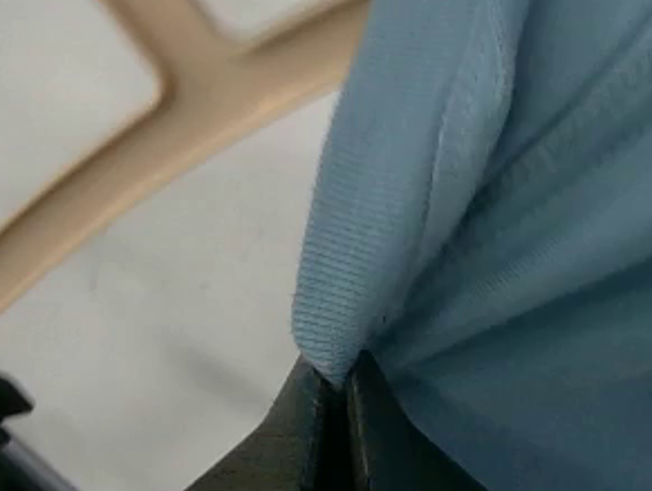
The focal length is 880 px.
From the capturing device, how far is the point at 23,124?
1.997 feet

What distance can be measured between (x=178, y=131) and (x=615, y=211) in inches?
3.42

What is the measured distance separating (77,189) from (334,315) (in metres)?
0.07

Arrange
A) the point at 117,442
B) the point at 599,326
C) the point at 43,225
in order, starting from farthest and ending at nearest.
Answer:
the point at 117,442 → the point at 43,225 → the point at 599,326

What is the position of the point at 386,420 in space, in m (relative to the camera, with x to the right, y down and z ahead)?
(0.008, 0.022, 0.112)

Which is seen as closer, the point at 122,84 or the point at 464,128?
the point at 464,128

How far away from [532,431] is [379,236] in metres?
0.06

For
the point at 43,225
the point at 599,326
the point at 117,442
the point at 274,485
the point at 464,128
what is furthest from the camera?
the point at 117,442

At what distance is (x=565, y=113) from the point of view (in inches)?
5.81

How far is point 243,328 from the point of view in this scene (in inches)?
17.96

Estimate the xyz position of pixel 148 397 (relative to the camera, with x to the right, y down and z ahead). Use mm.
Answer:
(-99, 85, 496)

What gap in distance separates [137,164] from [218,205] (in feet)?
0.97

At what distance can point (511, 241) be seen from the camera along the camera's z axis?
5.94 inches

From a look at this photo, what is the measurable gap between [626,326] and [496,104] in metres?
0.05

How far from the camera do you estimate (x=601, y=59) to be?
14.6cm

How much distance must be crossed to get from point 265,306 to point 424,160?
0.32m

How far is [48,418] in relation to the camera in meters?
0.55

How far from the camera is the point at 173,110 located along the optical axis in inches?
7.02

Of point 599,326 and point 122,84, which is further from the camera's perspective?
point 122,84

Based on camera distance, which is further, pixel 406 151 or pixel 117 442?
pixel 117 442

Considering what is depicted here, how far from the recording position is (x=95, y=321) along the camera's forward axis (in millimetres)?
533

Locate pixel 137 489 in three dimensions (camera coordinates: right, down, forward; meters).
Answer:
(-0.105, 0.136, 0.492)

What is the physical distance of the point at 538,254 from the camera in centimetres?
14.9
